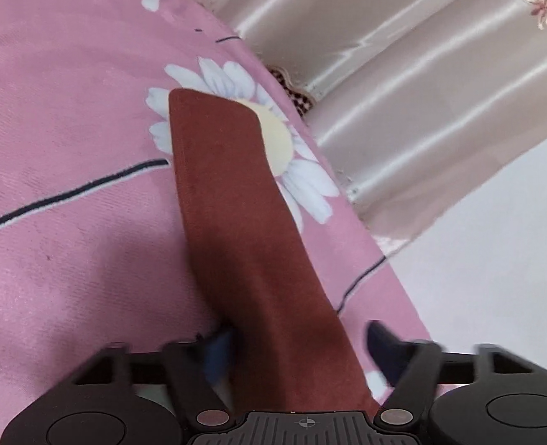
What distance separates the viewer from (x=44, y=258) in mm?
108

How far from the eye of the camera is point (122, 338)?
0.119 metres

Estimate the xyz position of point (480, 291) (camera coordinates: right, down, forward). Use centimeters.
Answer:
(20.8, 6.6, 26.1)

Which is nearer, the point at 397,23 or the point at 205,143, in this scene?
the point at 205,143

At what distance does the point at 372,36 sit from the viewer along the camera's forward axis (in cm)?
28.7

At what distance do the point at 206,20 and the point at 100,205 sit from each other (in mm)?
277

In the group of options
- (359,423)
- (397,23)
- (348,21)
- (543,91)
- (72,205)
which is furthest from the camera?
(348,21)

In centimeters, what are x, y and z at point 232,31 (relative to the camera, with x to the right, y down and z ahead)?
(-5.5, -23.3, 32.9)

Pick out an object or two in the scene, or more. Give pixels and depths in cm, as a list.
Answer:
- sheet (62, 135): 13.6 cm
- shiny beige curtain (418, 93): 26.7 cm

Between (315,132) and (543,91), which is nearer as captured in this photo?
(543,91)

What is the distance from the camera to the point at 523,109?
0.198m

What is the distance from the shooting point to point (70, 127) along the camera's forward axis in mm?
141

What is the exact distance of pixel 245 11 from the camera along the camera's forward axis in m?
0.332

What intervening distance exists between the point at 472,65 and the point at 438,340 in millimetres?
295

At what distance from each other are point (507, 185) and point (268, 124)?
0.735 feet

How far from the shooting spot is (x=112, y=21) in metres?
0.197

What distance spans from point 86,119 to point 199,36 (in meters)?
0.183

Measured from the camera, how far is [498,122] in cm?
21.6
